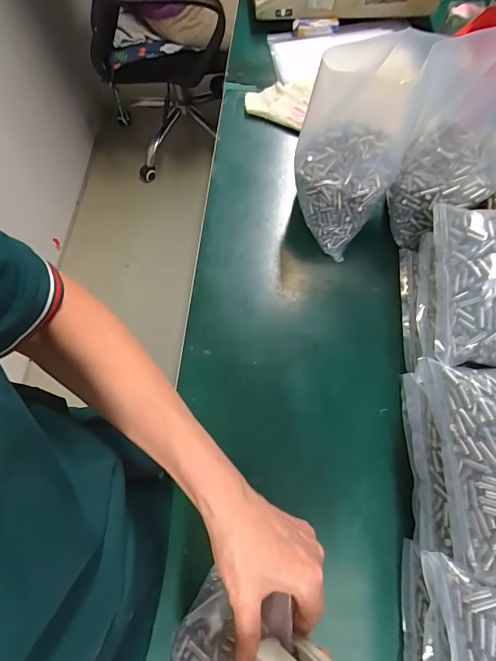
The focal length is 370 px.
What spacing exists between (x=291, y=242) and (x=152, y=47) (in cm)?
94.0

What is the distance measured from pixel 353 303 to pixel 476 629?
1.091ft

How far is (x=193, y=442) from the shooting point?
0.264m

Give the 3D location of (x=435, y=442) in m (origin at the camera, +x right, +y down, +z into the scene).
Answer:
(0.181, 0.109, 0.355)

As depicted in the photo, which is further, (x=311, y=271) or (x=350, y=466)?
(x=311, y=271)

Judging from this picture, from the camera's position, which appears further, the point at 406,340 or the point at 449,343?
the point at 406,340

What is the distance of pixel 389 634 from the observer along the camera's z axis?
14.02 inches

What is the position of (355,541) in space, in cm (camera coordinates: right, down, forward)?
(11.4, 22.4, 38.9)

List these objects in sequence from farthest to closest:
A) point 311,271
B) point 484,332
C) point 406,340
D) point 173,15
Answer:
point 173,15 → point 311,271 → point 406,340 → point 484,332

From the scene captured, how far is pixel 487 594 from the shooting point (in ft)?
0.900

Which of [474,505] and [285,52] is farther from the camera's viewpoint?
[285,52]

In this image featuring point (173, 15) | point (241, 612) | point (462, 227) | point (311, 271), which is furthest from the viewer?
point (173, 15)

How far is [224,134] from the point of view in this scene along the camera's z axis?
0.588 m

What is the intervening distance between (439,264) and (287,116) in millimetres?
369

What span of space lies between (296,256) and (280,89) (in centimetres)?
29.3

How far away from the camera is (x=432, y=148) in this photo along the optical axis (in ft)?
1.469

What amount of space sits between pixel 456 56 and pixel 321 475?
451 millimetres

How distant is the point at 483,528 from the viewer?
11.24 inches

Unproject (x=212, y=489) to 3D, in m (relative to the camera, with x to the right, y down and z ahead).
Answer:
(-0.024, 0.109, 0.251)

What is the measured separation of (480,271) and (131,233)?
146.1 centimetres

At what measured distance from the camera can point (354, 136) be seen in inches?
18.02

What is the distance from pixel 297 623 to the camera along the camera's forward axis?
0.265 m

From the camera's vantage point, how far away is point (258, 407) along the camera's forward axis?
440mm
